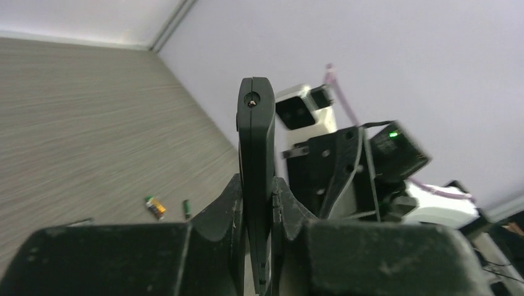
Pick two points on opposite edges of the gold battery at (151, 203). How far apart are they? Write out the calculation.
Physical size ~ 4.8 cm
Edges: (145, 197), (163, 215)
Size in pixels = sqrt((163 - 145)**2 + (215 - 197)**2) = 25 px
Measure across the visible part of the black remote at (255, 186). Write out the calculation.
Physical size ~ 1.3 cm
Edges: (241, 186), (274, 186)
Size in pixels = 274 - 241 = 33 px
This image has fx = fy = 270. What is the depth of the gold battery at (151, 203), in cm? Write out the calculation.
Depth = focal length * physical size / size in pixels = 270 * 4.8 / 25 = 51.8 cm
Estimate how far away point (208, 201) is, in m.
0.624
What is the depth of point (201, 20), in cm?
82.0
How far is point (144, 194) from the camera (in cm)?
51.0
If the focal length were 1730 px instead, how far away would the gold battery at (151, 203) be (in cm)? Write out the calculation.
Depth = focal length * physical size / size in pixels = 1730 * 4.8 / 25 = 332.2 cm
